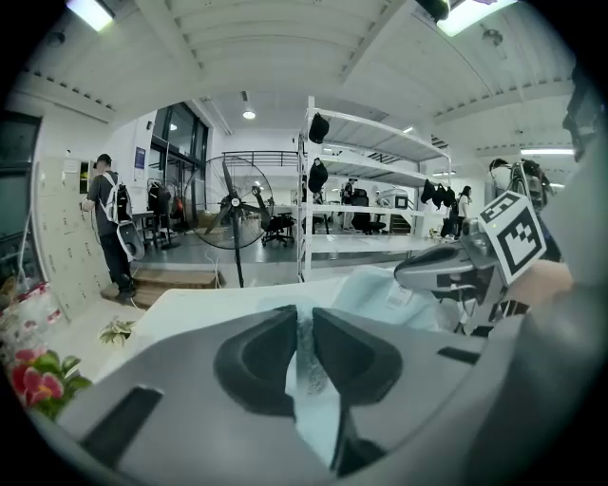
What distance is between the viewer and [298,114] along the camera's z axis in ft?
15.936

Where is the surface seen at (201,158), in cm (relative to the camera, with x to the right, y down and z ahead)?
(-416.7, -332.6, 470.2)

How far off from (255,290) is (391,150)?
2.282 m

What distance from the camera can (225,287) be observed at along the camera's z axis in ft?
5.717

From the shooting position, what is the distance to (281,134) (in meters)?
6.056

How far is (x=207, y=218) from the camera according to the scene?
1.021 metres

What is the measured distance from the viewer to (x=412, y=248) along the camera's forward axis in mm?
1396

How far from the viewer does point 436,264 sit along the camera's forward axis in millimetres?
135

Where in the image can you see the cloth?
(307, 366)

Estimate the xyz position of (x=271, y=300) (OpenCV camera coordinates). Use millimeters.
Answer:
(-95, 179, 399)

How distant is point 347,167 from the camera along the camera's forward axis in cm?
131.6

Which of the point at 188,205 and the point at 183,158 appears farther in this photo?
the point at 183,158

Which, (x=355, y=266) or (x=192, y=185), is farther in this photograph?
(x=355, y=266)

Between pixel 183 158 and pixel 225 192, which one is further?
pixel 183 158

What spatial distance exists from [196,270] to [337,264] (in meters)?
2.000

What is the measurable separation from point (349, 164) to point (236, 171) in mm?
1005

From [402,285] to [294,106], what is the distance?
22.017 feet

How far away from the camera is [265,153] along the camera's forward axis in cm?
623.3
